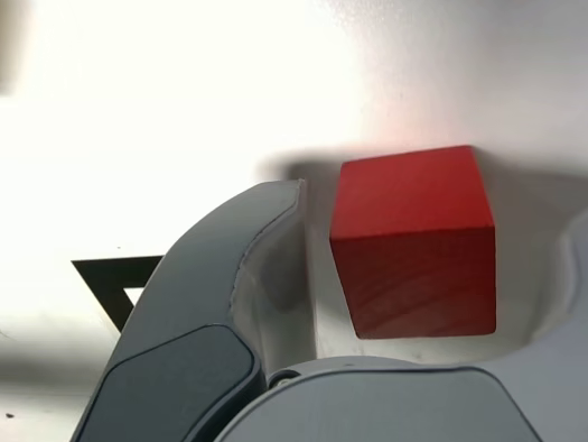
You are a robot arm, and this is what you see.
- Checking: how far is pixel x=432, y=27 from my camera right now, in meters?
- around 0.113 meters
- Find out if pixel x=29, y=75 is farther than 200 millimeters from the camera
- no
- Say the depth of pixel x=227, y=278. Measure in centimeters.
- around 8.4 centimeters
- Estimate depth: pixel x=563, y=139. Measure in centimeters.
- around 12.4 centimeters
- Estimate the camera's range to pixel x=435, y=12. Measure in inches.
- around 4.4 inches
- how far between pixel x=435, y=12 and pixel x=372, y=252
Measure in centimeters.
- around 6.3 centimeters
